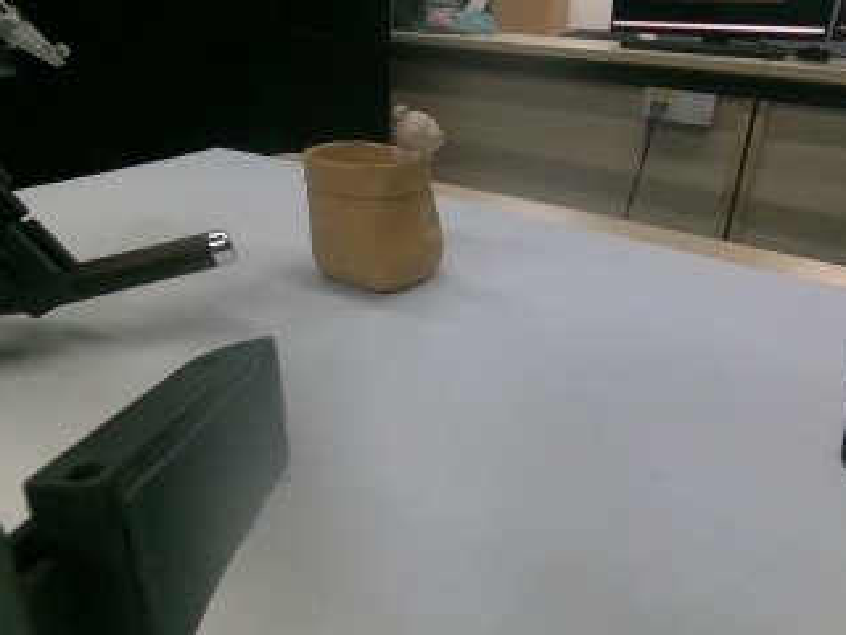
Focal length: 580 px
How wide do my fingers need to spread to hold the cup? 7.7 cm
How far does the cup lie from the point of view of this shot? 32.7 cm
